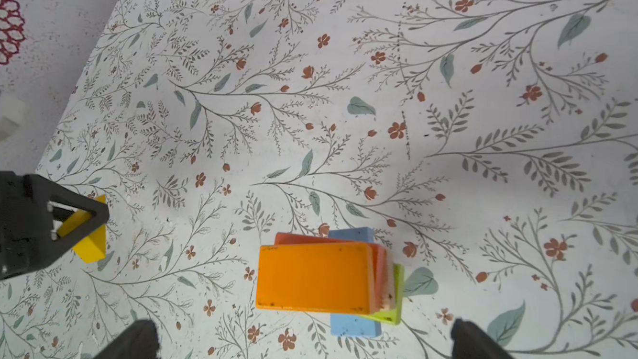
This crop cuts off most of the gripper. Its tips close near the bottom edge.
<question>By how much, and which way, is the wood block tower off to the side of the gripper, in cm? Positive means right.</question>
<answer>+0.9</answer>
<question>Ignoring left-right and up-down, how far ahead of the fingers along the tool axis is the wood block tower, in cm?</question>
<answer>5.0</answer>
